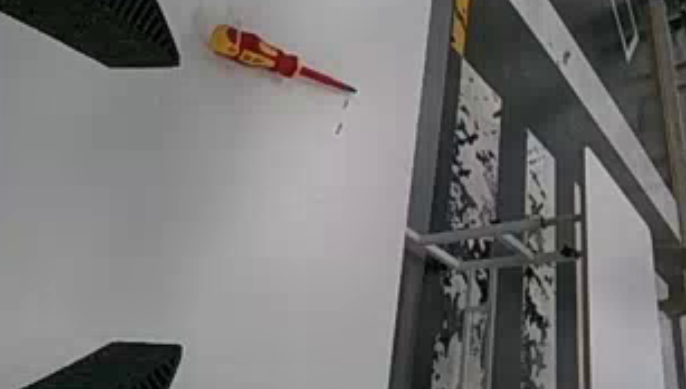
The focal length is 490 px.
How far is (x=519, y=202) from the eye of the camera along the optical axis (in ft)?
8.57

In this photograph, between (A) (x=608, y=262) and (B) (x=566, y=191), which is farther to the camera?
(B) (x=566, y=191)

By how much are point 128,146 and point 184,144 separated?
0.05m

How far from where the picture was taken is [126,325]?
36.4 centimetres

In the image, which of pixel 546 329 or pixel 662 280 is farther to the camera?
pixel 662 280

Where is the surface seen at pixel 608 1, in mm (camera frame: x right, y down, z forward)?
(2862, -2084, 5126)

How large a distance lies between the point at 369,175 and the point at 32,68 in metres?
0.36

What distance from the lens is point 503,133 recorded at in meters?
2.64

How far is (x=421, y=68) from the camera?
729mm

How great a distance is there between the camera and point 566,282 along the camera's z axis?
9.417 ft

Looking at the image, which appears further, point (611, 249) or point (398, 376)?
point (398, 376)

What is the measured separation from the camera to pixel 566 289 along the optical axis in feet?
9.36

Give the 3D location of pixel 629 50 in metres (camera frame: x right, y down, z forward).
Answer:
(3.223, -1.627, 5.355)

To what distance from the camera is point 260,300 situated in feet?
1.48

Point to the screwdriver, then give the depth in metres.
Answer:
(262, 50), 0.476 metres

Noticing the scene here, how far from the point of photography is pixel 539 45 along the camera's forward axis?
130.64 inches

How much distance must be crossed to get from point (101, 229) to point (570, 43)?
419.8cm

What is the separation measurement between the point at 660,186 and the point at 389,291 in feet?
19.18
